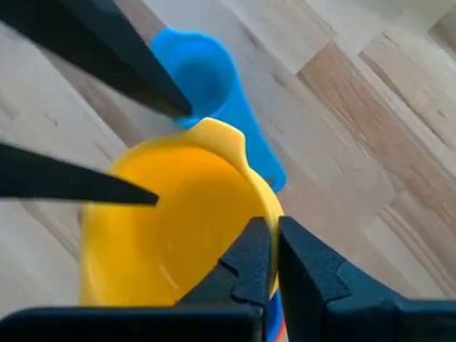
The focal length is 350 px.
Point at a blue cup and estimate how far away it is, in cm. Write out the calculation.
Location: (211, 84)
Edge pixels: (182, 128), (246, 98)
Span in pixels = sqrt((246 - 182)**2 + (128 - 98)**2) = 71 px
Physical span ~ 4.9 cm
Distance from the camera = focal length * physical span / span in pixels = 350 * 4.9 / 71 = 24.2 cm
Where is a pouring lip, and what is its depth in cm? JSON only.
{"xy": [211, 133], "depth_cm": 11.2}
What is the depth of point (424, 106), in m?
0.259
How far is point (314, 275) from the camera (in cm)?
6.9
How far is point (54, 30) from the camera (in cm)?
9.4
